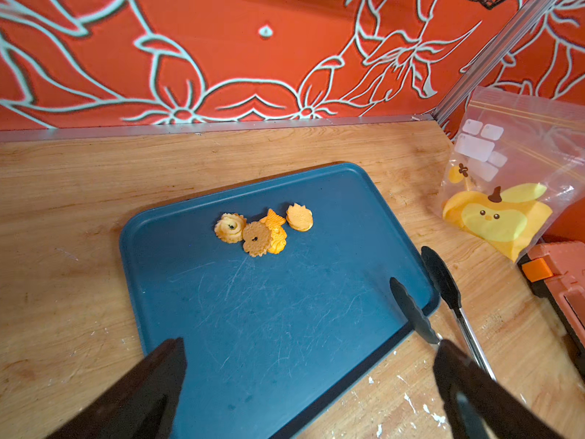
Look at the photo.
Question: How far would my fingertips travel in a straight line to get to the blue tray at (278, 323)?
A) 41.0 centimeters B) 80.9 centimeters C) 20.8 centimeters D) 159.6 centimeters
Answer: C

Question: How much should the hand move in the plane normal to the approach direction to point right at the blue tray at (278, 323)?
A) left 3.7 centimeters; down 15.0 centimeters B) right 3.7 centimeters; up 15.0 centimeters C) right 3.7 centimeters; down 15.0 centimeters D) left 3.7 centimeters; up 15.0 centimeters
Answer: A

